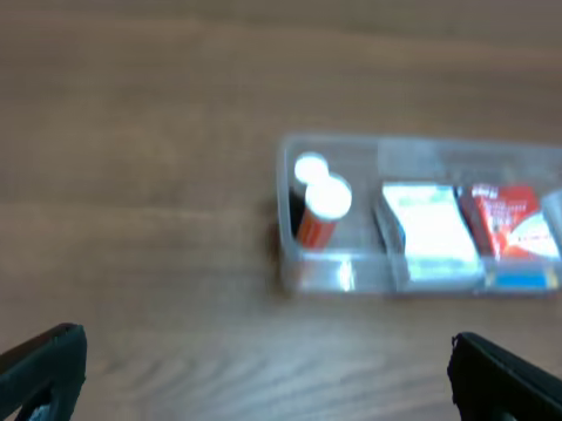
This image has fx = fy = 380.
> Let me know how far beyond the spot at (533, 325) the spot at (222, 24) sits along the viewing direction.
220 mm.
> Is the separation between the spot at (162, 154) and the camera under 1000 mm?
yes
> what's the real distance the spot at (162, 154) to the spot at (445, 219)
That's roughly 329 mm.
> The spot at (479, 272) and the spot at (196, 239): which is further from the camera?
The spot at (196, 239) sits farther back.
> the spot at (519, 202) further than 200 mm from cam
yes
